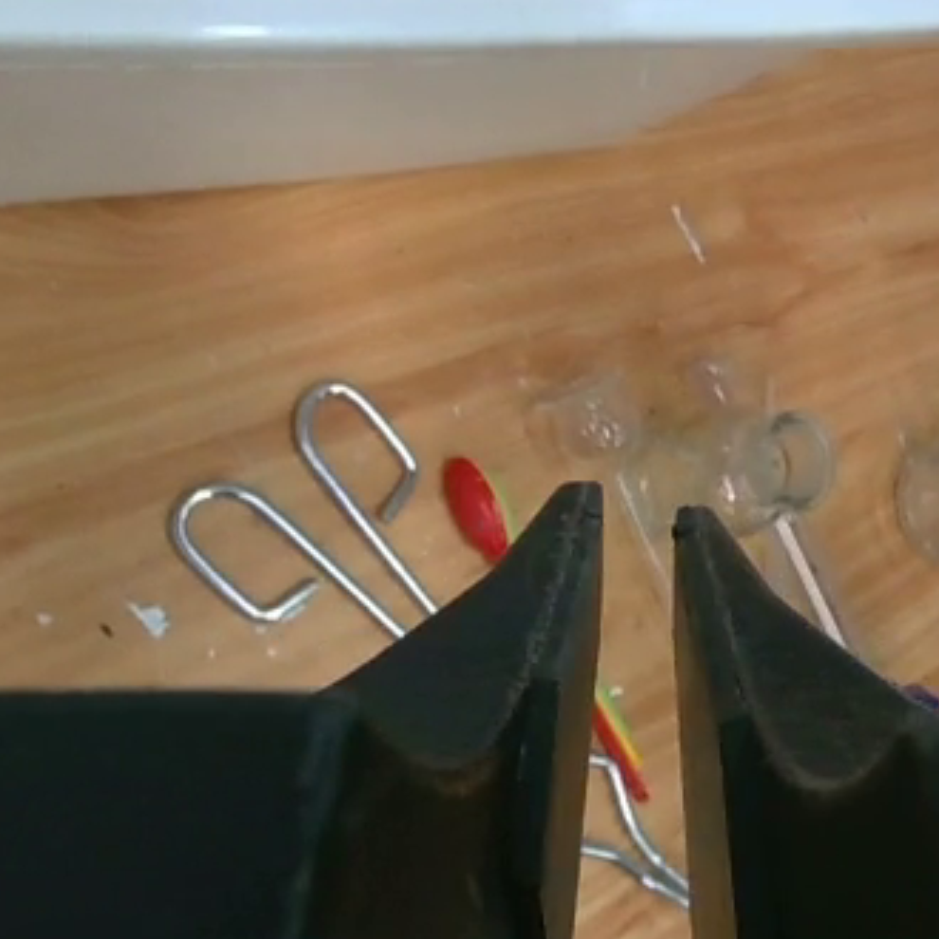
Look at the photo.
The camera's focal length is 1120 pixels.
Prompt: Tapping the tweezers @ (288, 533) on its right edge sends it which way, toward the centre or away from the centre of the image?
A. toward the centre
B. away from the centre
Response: B.

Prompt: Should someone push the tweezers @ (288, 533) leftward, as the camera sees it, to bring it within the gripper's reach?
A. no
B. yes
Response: A.

